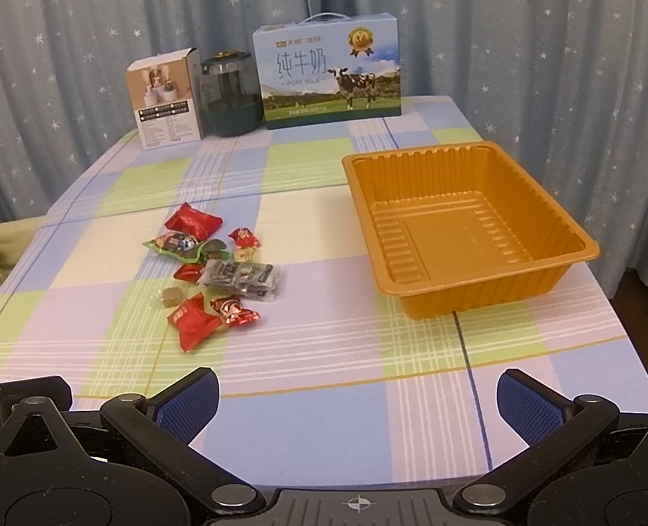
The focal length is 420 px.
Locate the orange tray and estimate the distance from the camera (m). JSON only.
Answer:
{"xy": [468, 229], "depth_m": 0.496}

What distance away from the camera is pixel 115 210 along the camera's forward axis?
0.65m

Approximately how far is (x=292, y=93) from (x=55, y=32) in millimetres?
725

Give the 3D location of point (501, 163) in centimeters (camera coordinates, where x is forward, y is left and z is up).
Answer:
(50.4, -22.5, 12.8)

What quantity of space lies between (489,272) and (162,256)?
39.8 cm

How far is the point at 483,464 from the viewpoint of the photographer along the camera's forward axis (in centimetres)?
27.1

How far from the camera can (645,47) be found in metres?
0.80

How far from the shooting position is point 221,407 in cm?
34.3

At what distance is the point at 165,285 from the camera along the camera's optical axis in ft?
1.58

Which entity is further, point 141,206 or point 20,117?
point 20,117

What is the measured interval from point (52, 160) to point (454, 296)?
124.8 cm

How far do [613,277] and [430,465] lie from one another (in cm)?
132.2

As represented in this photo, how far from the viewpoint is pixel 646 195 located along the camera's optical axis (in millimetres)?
1010

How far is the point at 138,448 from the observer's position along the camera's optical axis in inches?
2.69

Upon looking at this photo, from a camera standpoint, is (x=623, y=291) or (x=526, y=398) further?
(x=623, y=291)

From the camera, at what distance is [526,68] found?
91.0 cm

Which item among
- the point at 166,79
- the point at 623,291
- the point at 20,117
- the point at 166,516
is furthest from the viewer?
the point at 623,291

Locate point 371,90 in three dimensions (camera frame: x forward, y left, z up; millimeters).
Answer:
(784, -87, 337)
